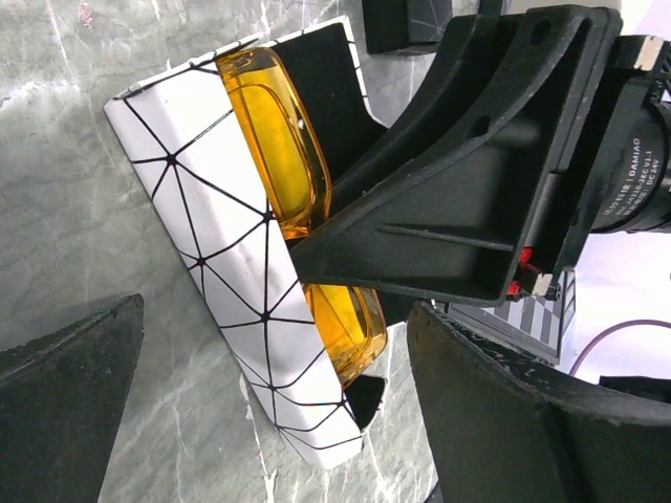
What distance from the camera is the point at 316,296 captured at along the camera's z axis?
179mm

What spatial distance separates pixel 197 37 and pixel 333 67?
5.6 cm

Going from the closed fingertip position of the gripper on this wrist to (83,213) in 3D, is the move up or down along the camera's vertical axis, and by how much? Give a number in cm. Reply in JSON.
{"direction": "up", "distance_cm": 3.0}

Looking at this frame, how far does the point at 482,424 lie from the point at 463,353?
1.6cm

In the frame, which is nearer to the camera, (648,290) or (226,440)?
(226,440)

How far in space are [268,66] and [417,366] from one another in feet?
0.37

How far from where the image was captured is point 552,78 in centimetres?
14.7

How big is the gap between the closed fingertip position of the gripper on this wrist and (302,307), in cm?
2.0

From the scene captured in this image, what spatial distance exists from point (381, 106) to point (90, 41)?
0.17 metres

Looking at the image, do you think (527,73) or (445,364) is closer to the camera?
(445,364)

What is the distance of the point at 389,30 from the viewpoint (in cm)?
23.9

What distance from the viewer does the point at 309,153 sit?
6.71 inches

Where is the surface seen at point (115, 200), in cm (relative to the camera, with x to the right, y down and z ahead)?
(-7.1, -1.6, 14.0)

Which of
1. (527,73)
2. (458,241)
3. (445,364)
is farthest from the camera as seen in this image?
(458,241)

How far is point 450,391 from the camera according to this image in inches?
4.39

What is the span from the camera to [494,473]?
8.8cm

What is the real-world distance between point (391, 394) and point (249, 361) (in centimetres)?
15.0

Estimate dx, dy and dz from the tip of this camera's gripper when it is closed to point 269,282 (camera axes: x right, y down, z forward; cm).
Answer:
(-0.2, -0.8, 0.8)

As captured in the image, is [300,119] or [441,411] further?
[300,119]

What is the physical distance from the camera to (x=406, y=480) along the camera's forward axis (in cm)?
32.0

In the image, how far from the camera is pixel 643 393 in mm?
434

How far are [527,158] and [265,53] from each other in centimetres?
9.6

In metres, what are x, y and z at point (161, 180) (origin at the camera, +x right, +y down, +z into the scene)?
(-0.055, -0.022, 0.139)

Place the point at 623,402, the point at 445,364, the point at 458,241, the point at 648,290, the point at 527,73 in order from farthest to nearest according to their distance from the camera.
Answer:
the point at 648,290 > the point at 458,241 > the point at 527,73 > the point at 445,364 > the point at 623,402

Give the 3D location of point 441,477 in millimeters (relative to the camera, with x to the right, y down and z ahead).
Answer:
(27, 58, 117)

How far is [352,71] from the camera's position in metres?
0.19

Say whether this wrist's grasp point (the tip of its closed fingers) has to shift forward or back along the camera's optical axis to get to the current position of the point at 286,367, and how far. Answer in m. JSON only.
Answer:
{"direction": "forward", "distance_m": 0.018}
